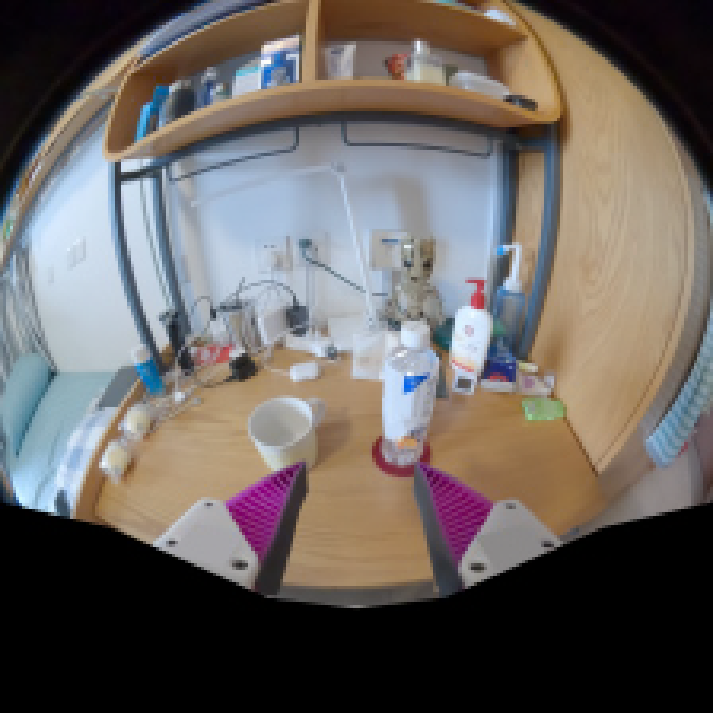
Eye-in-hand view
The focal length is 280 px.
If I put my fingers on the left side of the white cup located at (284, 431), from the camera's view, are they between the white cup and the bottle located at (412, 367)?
no

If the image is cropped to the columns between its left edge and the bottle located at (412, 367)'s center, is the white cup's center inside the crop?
yes

